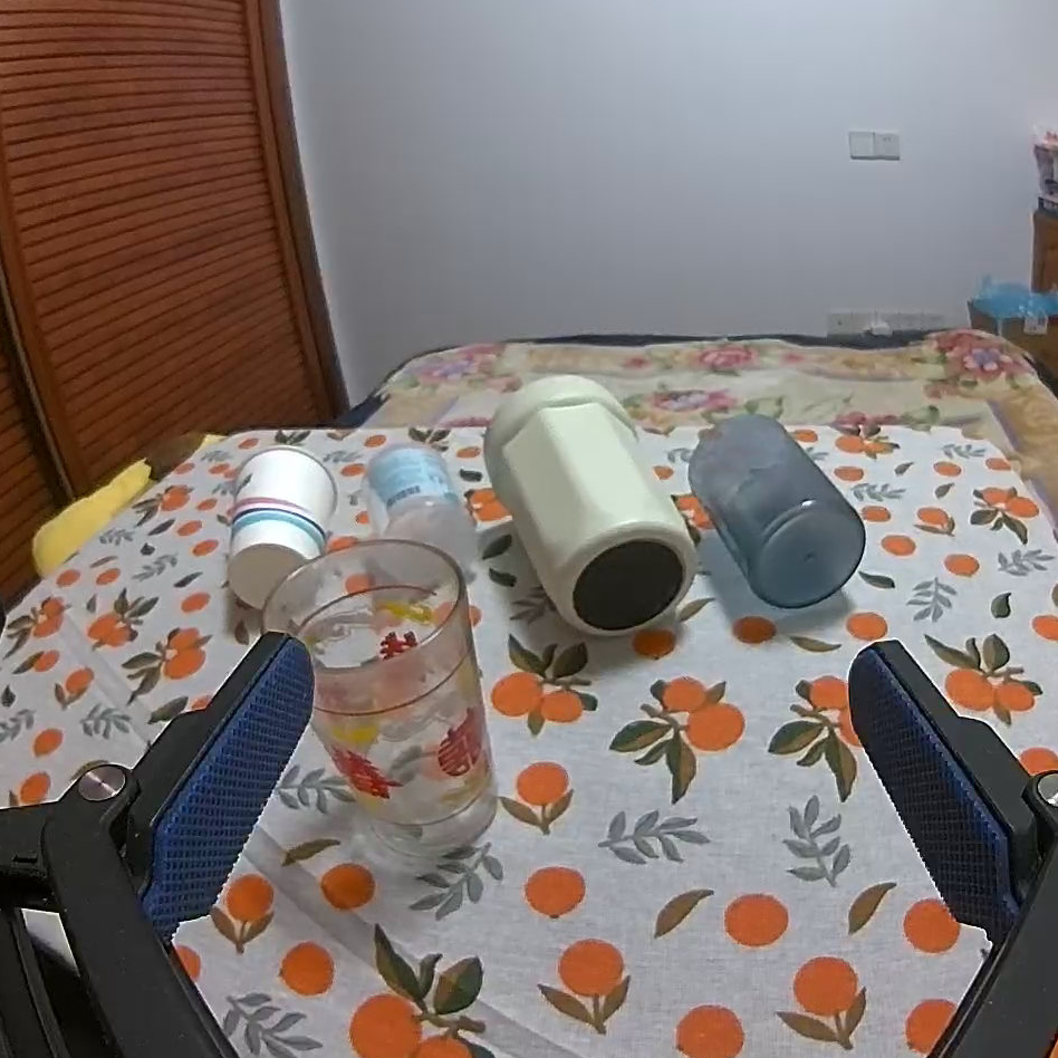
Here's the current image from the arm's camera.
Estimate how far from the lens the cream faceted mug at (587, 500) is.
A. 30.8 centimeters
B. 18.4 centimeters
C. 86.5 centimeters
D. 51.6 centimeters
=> A
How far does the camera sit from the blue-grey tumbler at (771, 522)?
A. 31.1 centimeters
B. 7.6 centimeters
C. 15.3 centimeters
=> A
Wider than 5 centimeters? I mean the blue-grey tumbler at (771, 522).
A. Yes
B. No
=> A
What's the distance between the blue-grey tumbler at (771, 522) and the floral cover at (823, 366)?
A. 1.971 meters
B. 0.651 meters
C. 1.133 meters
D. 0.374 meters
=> C
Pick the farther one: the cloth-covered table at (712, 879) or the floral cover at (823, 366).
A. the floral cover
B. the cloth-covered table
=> A
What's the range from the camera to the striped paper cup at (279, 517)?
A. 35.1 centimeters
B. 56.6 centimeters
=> A
